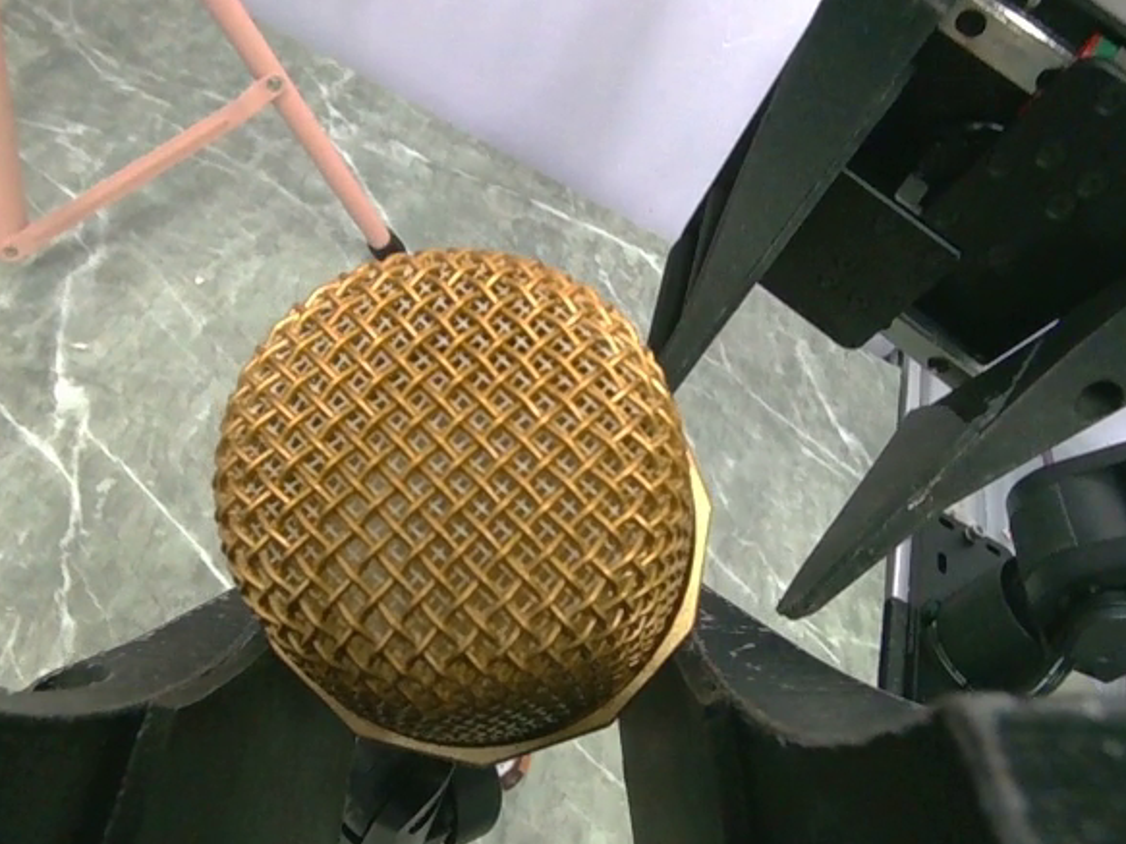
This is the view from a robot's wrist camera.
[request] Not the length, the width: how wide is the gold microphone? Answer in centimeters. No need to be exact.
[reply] About 5 cm.
